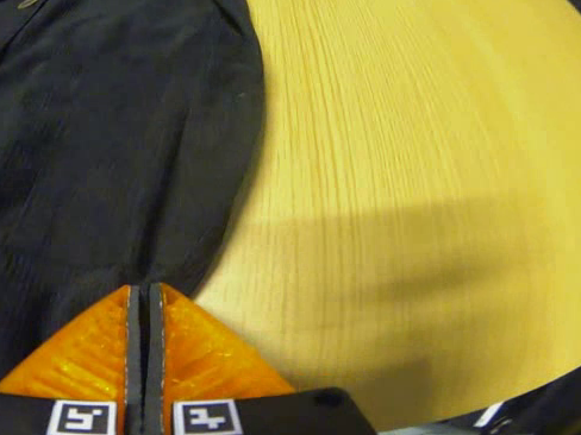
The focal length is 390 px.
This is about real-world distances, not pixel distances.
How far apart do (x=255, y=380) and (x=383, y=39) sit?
28.9 cm

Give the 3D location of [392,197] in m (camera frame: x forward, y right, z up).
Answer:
(0.206, 0.055, 0.010)

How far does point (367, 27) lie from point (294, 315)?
25.6 cm

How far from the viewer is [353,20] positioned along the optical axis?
0.287m

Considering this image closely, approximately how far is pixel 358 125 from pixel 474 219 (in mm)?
93

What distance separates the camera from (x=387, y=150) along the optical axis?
0.221 metres

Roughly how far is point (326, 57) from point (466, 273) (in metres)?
0.181

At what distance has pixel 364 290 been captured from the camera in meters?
0.178

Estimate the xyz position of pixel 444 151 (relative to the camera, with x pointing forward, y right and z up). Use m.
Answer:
(0.231, 0.100, 0.042)

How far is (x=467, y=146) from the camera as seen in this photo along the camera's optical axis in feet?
0.777

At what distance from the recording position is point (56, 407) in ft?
0.211

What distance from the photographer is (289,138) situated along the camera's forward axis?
21.4 centimetres

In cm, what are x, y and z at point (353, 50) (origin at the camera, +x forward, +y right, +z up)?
(26.5, 5.5, 13.3)

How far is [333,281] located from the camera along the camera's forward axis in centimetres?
17.8

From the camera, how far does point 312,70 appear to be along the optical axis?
246 millimetres

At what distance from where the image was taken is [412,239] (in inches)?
7.71
